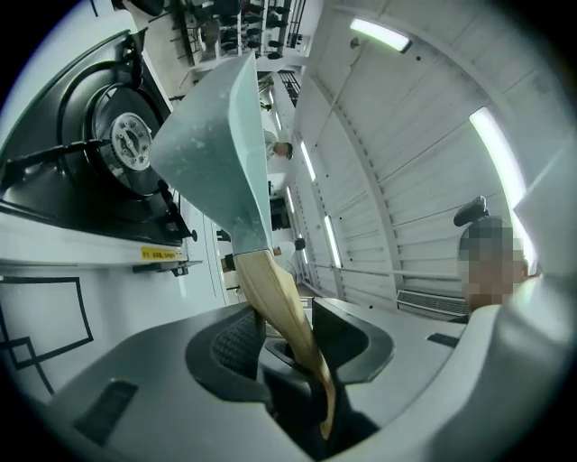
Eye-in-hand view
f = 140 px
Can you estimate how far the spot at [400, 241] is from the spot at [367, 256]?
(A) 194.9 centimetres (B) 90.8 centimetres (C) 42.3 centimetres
(B) 90.8 centimetres
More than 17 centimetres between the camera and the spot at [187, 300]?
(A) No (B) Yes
(B) Yes
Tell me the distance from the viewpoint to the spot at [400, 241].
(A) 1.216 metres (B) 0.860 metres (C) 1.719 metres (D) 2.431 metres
(C) 1.719 metres
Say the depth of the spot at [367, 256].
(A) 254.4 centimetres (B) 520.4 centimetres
(A) 254.4 centimetres
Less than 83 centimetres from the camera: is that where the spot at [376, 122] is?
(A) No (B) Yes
(A) No
